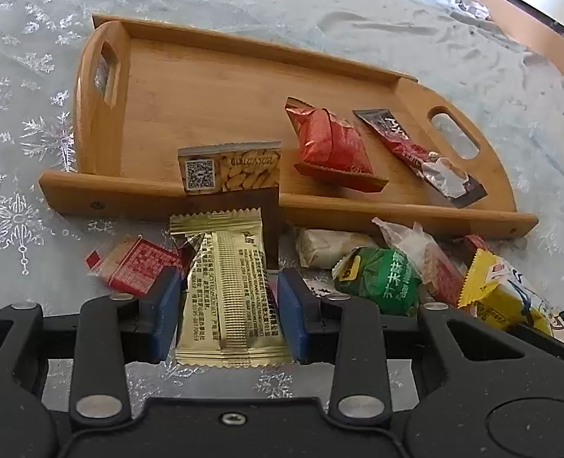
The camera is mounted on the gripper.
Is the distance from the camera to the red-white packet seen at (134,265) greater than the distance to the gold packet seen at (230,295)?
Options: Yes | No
Yes
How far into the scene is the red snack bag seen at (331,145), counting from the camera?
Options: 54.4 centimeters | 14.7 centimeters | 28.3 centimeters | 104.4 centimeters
28.3 centimeters
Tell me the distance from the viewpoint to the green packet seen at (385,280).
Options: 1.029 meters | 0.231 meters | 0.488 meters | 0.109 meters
0.231 meters
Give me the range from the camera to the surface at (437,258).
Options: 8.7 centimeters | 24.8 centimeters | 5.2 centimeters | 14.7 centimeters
24.8 centimeters
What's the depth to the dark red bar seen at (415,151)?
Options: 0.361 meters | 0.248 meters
0.361 meters
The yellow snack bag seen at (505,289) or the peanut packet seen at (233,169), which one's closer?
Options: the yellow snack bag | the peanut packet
the yellow snack bag
